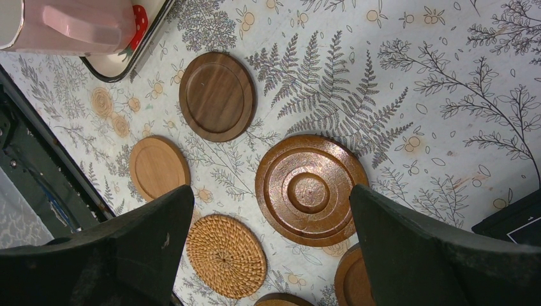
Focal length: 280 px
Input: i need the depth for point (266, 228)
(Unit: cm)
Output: 29.9 cm
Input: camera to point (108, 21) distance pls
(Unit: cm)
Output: 25.2 cm
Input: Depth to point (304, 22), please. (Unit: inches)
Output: 9.3 in
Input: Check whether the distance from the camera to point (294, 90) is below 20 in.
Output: Yes
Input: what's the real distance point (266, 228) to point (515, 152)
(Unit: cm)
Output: 22.5 cm
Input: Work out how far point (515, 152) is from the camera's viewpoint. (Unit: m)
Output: 0.201 m
